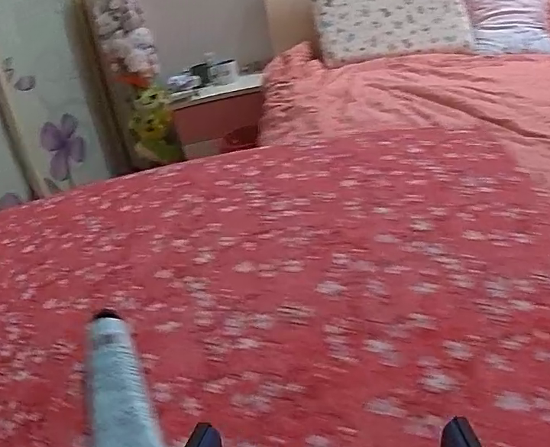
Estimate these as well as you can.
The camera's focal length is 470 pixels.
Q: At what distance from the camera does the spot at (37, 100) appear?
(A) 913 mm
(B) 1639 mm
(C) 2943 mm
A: B
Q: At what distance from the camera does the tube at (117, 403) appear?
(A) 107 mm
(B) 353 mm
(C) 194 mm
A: C
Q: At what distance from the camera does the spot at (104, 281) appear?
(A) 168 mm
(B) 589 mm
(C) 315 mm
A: C
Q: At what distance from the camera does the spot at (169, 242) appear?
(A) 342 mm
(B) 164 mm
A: A
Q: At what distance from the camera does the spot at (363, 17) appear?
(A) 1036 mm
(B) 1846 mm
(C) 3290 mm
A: B
